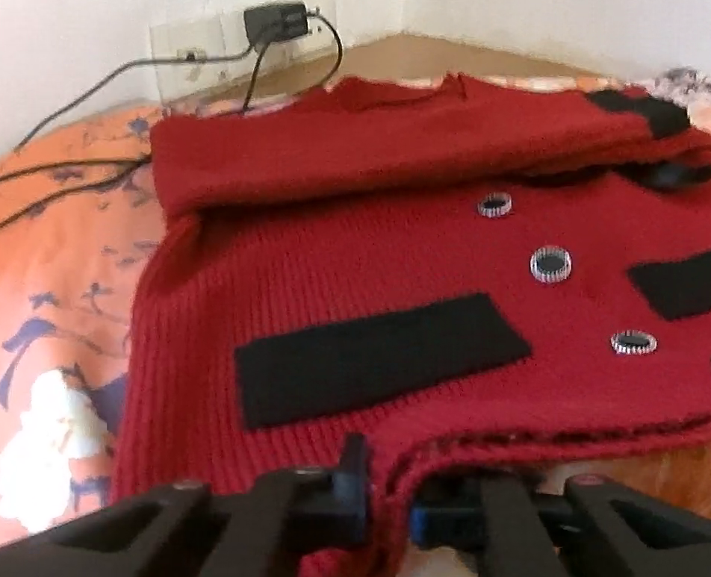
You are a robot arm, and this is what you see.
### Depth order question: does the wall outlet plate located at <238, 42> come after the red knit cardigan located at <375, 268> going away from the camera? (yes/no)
Yes

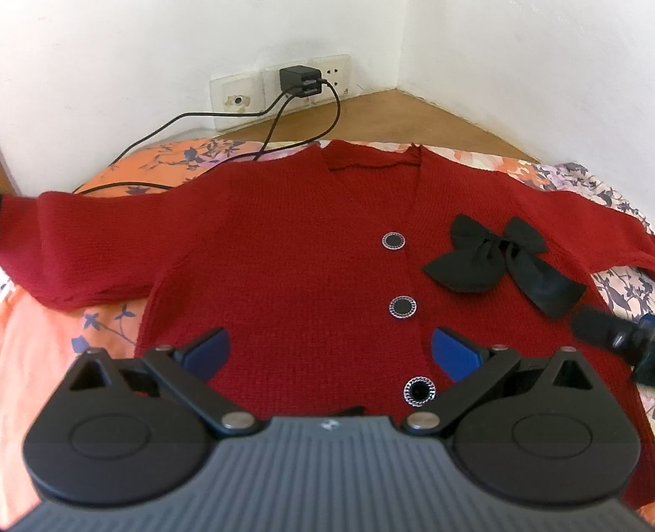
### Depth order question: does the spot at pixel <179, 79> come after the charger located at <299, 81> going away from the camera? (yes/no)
No

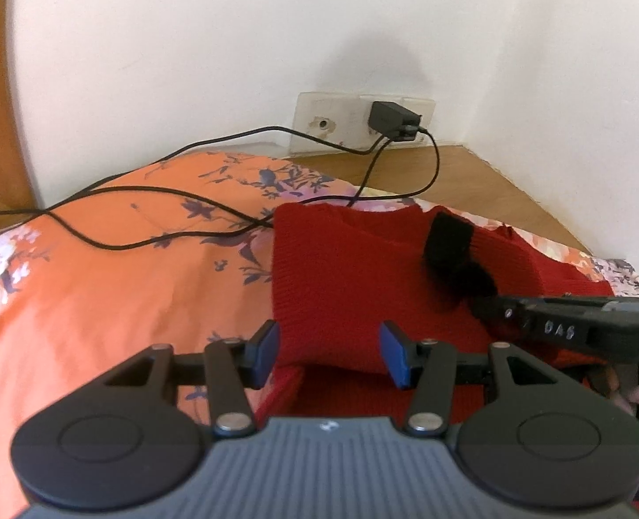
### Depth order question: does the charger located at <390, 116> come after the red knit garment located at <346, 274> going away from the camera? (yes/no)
Yes

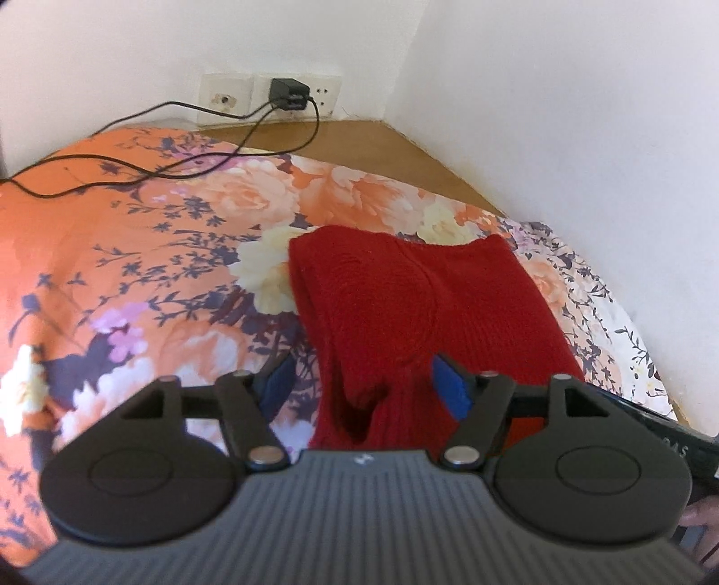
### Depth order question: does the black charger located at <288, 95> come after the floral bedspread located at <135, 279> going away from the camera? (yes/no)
Yes

